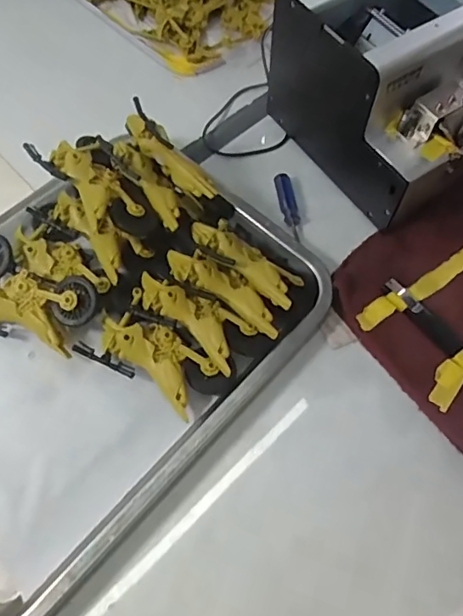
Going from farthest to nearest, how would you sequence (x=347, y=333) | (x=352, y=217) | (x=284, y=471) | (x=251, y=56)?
1. (x=251, y=56)
2. (x=352, y=217)
3. (x=347, y=333)
4. (x=284, y=471)

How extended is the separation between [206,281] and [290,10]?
22.7cm

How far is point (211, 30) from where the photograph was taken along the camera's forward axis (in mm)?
561

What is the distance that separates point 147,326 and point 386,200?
0.22 metres

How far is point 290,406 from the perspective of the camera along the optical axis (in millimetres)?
392

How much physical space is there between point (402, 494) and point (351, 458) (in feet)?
0.13

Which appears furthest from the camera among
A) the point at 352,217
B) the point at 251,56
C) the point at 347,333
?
the point at 251,56

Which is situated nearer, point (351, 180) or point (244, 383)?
point (244, 383)

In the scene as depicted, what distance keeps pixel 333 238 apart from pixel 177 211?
14.4 centimetres

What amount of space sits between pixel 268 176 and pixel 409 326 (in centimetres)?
19.3

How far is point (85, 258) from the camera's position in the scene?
437 millimetres

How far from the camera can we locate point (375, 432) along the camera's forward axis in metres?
0.39

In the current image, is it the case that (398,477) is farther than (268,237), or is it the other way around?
(268,237)

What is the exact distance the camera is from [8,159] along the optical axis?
0.51 meters

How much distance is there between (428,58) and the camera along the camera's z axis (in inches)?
14.73

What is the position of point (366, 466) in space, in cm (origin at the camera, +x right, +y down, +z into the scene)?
(9.7, 11.1, 37.8)

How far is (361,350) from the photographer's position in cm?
41.9

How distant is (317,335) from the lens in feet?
1.39

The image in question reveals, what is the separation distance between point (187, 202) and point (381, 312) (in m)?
0.19

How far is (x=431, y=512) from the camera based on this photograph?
36.5cm

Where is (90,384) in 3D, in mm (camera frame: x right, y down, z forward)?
(-106, 57, 409)

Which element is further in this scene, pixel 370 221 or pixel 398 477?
pixel 370 221

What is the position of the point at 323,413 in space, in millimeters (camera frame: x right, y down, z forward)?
(69, 77, 390)
